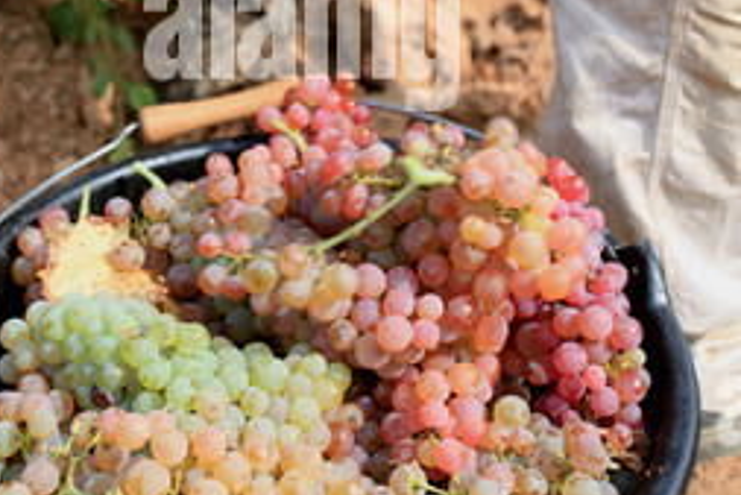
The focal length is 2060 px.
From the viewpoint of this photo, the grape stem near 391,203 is 913 millimetres away.
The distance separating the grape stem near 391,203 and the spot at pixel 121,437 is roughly 156 millimetres.
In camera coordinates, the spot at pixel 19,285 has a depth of 1050 millimetres.
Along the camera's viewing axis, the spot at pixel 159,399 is 910 millimetres out.
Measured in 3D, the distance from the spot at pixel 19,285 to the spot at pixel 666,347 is 327 millimetres.
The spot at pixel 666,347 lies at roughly 970 millimetres from the camera.
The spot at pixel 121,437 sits 870 millimetres from the camera.
